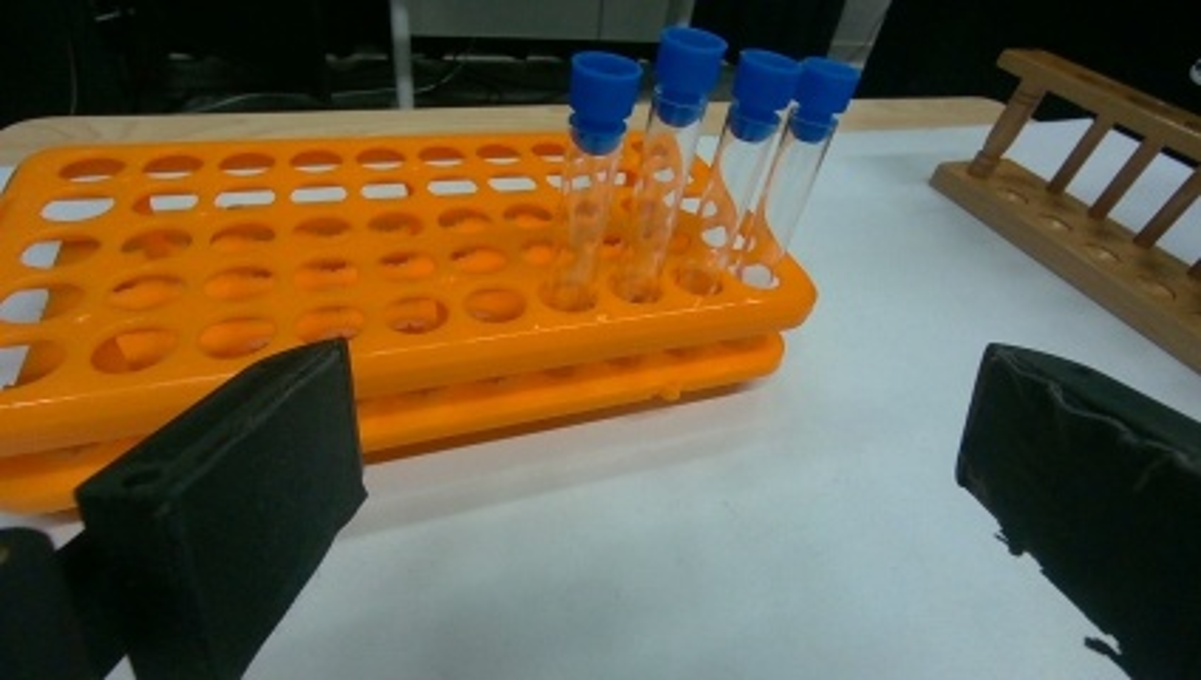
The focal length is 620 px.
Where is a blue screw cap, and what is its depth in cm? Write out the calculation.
Position in the image: (769, 72)
Edge pixels: (733, 89), (788, 104)
Apparent size = √((788 − 733)² + (104 − 89)²) = 57 px
Real size ≈ 1.5 cm
Depth = focal length × real size / apparent size = 620 × 1.5 / 57 = 16.3 cm
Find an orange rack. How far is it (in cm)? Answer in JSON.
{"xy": [196, 256], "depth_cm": 17.7}
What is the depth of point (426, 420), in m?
0.18
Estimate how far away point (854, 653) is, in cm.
16.9
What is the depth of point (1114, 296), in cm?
31.5
